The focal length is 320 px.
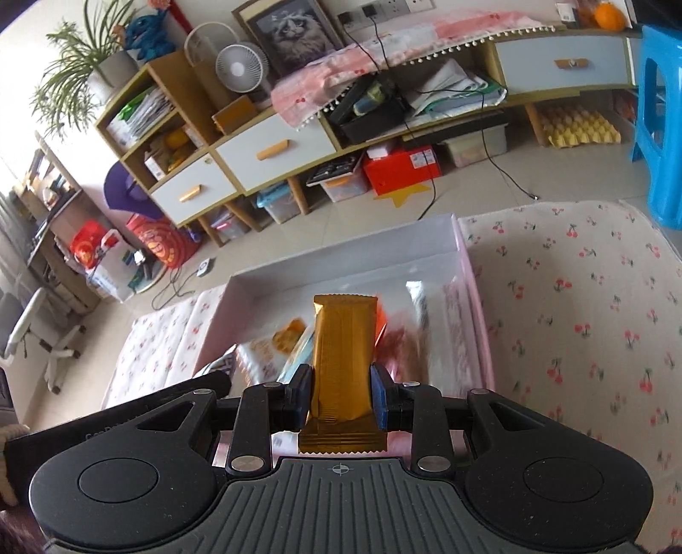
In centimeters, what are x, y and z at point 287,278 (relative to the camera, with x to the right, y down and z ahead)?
(-5.9, -1.7, 34.6)

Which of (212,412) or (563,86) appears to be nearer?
(212,412)

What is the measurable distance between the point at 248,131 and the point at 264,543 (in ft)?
3.42

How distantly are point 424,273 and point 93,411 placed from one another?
1588mm

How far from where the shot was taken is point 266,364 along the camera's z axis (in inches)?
10.79

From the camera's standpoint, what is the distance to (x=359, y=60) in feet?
2.32

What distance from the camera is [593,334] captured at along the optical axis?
18.2 centimetres

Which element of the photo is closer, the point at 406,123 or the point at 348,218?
the point at 406,123

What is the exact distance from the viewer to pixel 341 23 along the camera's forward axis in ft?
2.54

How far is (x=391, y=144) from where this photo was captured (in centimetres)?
90.7

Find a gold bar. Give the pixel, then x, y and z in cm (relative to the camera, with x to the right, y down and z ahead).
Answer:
(343,340), at (0.1, 2.2, 15.0)

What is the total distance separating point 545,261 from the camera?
24.0 centimetres

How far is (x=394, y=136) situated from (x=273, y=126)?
1.208ft

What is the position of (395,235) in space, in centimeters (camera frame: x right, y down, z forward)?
(4.9, -5.4, 28.8)

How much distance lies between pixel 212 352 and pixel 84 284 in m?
2.39

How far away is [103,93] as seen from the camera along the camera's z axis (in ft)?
2.52

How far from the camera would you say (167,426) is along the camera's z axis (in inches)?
2.84
